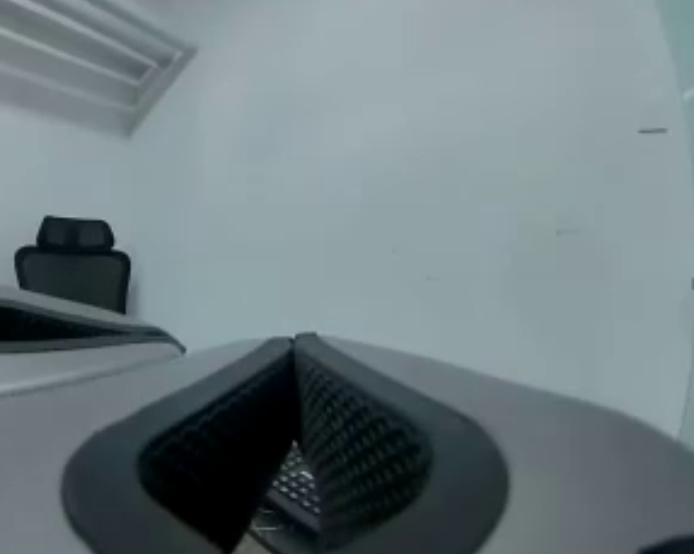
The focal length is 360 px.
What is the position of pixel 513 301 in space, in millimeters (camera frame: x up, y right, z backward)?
(-85, 484, -1078)

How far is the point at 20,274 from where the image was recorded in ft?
3.90

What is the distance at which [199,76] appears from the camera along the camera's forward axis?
4.845ft

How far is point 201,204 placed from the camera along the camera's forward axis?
151.3 cm

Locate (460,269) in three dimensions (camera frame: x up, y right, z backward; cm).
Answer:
(1.4, 34.4, -113.0)

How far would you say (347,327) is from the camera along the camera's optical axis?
4.243ft

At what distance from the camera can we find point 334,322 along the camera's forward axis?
130.8 cm

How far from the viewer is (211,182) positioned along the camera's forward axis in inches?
58.43

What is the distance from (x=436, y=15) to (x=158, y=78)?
57.98 inches

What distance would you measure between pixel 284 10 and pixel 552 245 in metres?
1.37

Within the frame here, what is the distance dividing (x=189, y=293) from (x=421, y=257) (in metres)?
1.03

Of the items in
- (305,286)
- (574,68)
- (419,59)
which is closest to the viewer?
(574,68)

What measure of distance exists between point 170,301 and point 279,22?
1374 mm

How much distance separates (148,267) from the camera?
1.69 metres

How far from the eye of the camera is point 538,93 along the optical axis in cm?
96.7

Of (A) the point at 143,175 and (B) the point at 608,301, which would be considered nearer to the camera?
(B) the point at 608,301

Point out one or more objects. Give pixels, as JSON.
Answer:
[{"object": "keyboard", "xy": [291, 485]}]

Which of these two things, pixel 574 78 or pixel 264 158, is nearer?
pixel 574 78
